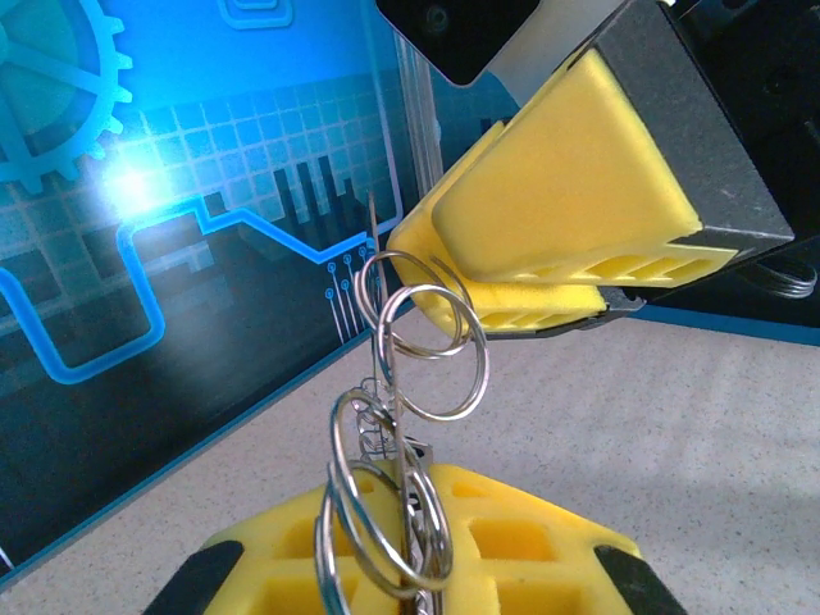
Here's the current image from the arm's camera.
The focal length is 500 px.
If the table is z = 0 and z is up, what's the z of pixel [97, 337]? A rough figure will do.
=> about 7 inches
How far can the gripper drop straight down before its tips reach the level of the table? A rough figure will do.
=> about 12 inches
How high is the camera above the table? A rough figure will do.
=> about 15 inches
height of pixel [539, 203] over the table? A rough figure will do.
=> about 14 inches
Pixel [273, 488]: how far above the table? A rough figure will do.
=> about 0 inches
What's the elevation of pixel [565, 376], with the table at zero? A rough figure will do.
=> about 0 inches
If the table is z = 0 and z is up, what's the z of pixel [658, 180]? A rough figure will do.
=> about 14 inches
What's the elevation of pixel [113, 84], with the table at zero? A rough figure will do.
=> about 17 inches
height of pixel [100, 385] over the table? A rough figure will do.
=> about 5 inches
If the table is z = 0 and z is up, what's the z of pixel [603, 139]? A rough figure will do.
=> about 15 inches
